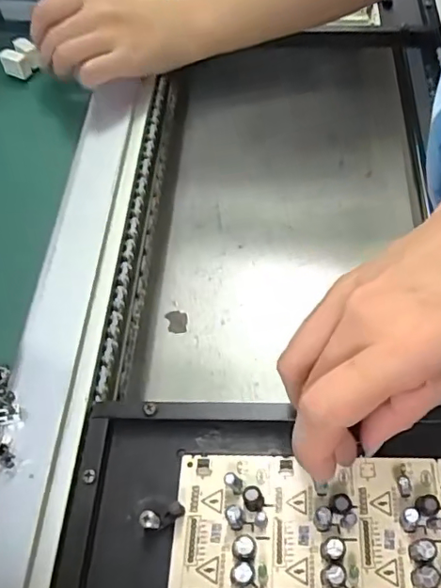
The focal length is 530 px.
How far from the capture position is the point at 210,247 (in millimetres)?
485

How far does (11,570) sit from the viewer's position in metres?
0.250

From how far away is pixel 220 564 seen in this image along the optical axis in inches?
9.69

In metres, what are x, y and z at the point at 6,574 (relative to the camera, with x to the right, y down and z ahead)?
(-0.097, 0.131, 0.249)

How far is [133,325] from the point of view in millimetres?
365

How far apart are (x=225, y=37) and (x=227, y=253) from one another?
17.1cm

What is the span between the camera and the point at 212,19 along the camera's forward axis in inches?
16.23

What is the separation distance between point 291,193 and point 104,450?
0.324 metres

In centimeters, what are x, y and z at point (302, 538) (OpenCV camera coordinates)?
(4.1, 12.0, 24.9)

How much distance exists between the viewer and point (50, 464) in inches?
10.79

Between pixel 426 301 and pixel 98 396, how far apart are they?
0.193 meters

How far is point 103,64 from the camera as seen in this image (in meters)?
0.393

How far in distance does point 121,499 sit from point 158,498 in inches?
0.71

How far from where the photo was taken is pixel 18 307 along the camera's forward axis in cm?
34.5

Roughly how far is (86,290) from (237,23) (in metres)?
0.234

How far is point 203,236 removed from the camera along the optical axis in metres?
0.494

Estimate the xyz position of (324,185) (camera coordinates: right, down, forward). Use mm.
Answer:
(105, -102, 514)
